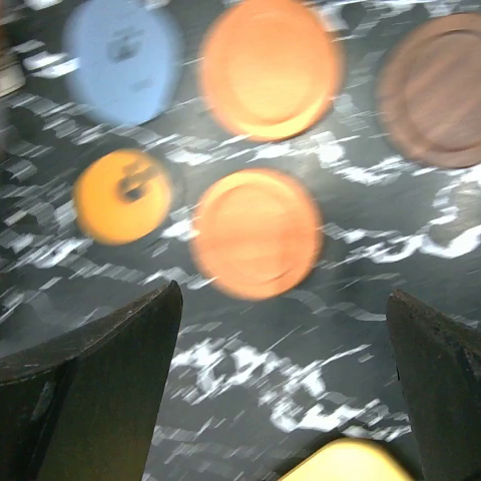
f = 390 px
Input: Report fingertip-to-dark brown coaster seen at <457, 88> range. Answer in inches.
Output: 6.8 inches
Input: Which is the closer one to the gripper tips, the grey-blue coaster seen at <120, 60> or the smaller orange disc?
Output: the smaller orange disc
